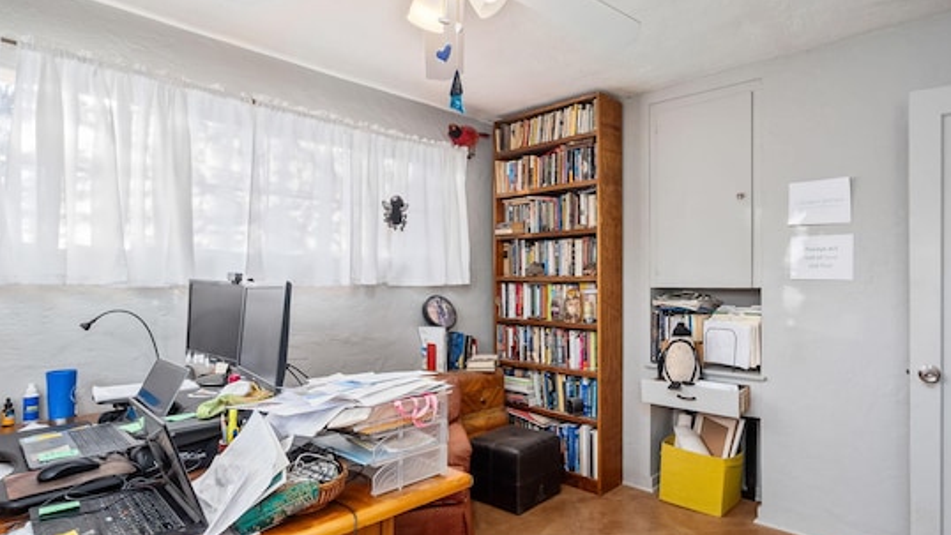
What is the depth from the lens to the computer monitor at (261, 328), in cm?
165.4
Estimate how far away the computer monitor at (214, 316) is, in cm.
199.7
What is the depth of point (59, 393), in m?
1.97
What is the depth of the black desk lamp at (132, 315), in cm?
222.6
